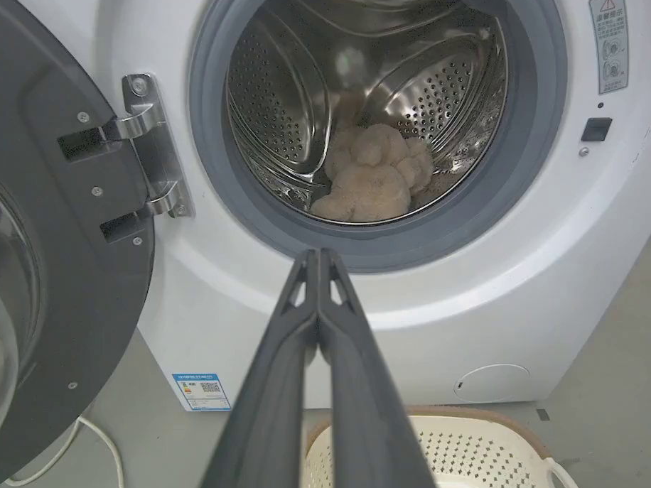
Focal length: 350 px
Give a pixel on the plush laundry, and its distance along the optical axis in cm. (376, 178), 59.3 cm
